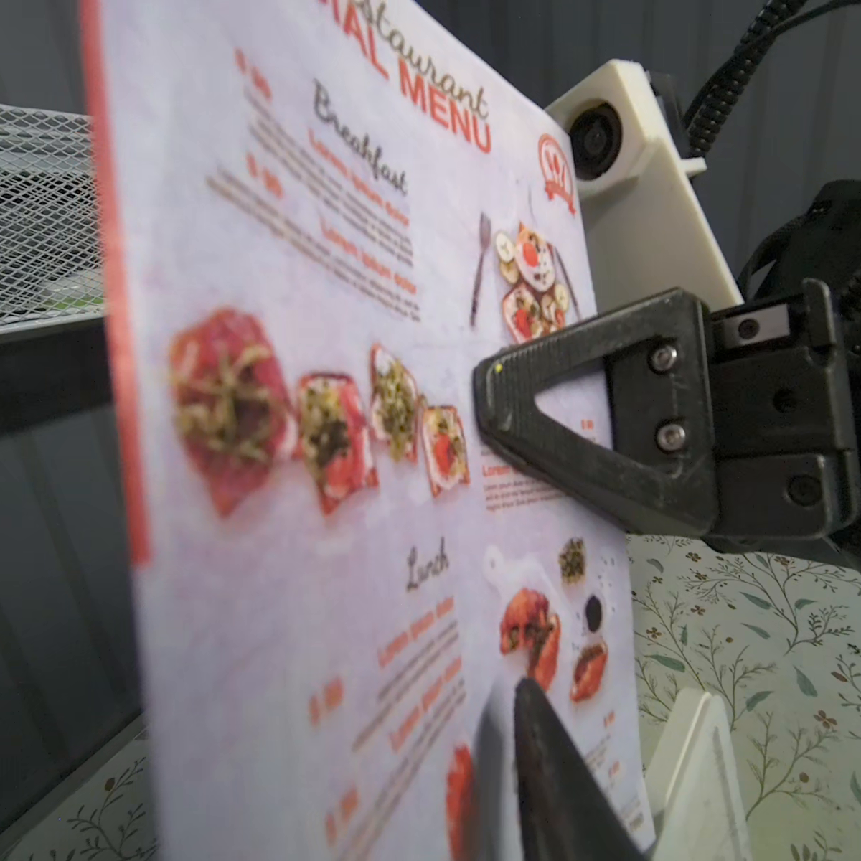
(1) How far are you from the curled menu at 342,228? Measure from the fingertips. Answer in centimeters. Round it. Leave out the unit.
Solution: 8
